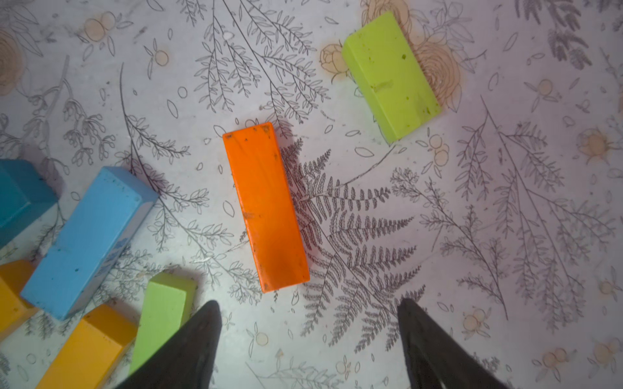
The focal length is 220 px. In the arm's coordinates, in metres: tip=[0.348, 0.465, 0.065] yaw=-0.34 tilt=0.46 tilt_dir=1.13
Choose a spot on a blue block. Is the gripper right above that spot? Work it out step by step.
Blue block: at (111, 211)
Going straight down, the gripper lands at: (306, 282)
Offset right in the image ~ -0.111 m
Offset up in the image ~ 0.038 m
Image right, in the arm's axes = (cos(yaw), sin(yaw)) = (cos(-0.34), sin(-0.34)) = (0.943, -0.333)
Image up, in the arm's axes = (-sin(yaw), cos(yaw)) = (0.333, 0.943)
Move = offset right * image right + offset up * image up = -0.111 * (0.943, -0.333) + 0.038 * (0.333, 0.943) = (-0.092, 0.073) m
Target = tip + move = (0.348, 0.465) + (-0.092, 0.073) = (0.256, 0.538) m
Length of the move = sqrt((-0.092)**2 + 0.073**2) = 0.117 m
Lined up (within 0.02 m)? 0.117 >= 0.02, so no
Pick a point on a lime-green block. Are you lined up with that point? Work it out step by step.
Lime-green block: at (377, 54)
Going straight down, the gripper lands at: (306, 282)
Offset right in the image ~ 0.039 m
Offset up in the image ~ 0.121 m
Image right, in the arm's axes = (cos(yaw), sin(yaw)) = (cos(-0.34), sin(-0.34)) = (0.943, -0.333)
Image up, in the arm's axes = (-sin(yaw), cos(yaw)) = (0.333, 0.943)
Move = offset right * image right + offset up * image up = 0.039 * (0.943, -0.333) + 0.121 * (0.333, 0.943) = (0.077, 0.101) m
Target = tip + move = (0.348, 0.465) + (0.077, 0.101) = (0.425, 0.566) m
Length of the move = sqrt(0.077**2 + 0.101**2) = 0.127 m
Lined up (within 0.02 m)? 0.127 >= 0.02, so no
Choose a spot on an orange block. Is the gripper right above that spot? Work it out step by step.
Orange block: at (251, 146)
Going straight down, the gripper lands at: (306, 282)
Offset right in the image ~ -0.031 m
Offset up in the image ~ 0.074 m
Image right, in the arm's axes = (cos(yaw), sin(yaw)) = (cos(-0.34), sin(-0.34)) = (0.943, -0.333)
Image up, in the arm's axes = (-sin(yaw), cos(yaw)) = (0.333, 0.943)
Move = offset right * image right + offset up * image up = -0.031 * (0.943, -0.333) + 0.074 * (0.333, 0.943) = (-0.005, 0.080) m
Target = tip + move = (0.348, 0.465) + (-0.005, 0.080) = (0.343, 0.545) m
Length of the move = sqrt((-0.005)**2 + 0.080**2) = 0.080 m
Lined up (within 0.02 m)? 0.080 >= 0.02, so no
